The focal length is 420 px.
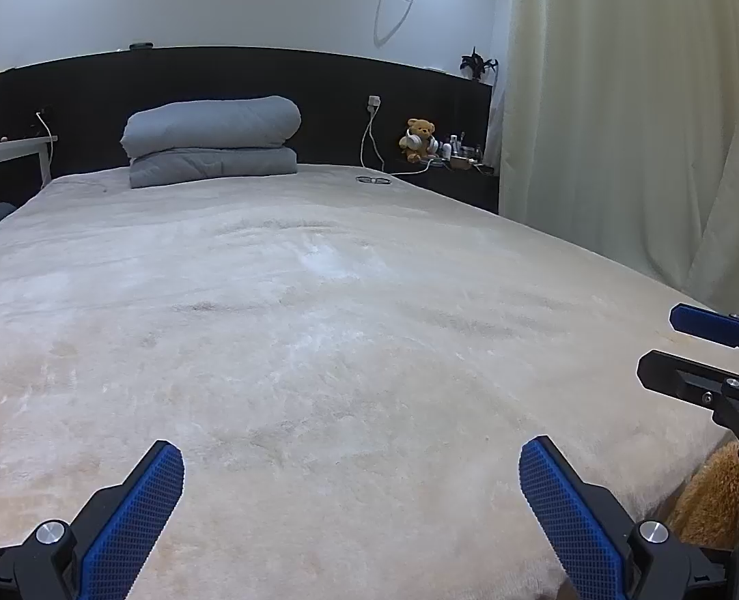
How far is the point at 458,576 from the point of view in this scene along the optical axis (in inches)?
7.93

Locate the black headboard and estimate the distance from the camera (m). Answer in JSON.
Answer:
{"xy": [216, 79], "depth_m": 1.661}

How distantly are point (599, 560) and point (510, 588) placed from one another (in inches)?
6.99

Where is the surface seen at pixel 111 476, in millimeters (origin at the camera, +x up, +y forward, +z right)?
(-113, 221, -169)

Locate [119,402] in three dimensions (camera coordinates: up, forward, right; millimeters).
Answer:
(-78, 282, -195)

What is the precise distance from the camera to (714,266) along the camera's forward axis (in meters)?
1.007

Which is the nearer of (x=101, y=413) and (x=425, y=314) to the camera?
(x=101, y=413)

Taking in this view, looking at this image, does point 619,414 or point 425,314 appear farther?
point 425,314

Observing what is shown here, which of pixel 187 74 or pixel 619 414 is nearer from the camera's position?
pixel 619 414

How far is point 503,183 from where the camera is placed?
210.0 cm

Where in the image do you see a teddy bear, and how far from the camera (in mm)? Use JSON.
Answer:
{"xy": [419, 138], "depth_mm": 2110}

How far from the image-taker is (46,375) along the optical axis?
0.288 metres

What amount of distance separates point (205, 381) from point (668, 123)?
1599 mm

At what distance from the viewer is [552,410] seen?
347mm

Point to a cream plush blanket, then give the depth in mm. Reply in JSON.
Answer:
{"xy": [284, 318], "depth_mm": 427}

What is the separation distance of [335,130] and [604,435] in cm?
196.6

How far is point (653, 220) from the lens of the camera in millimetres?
1237

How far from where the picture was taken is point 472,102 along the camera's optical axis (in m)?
2.279

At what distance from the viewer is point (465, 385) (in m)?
0.358

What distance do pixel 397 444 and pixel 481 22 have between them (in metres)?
2.691
